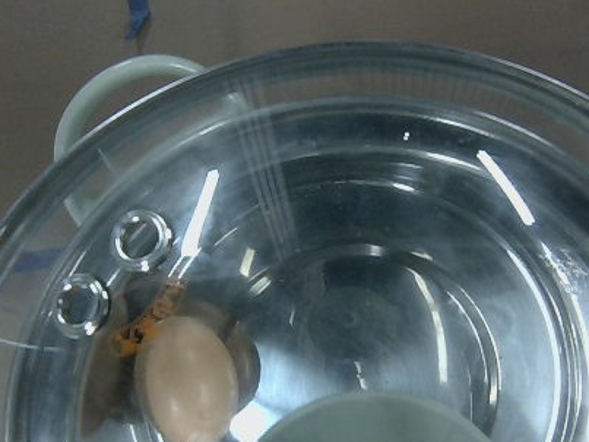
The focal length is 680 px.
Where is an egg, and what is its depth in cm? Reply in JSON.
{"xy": [183, 368], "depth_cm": 27.9}
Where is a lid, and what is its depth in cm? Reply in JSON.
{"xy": [371, 217], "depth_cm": 27.3}
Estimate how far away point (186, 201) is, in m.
0.230
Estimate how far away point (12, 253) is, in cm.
20.2
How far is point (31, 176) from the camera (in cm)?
34.9
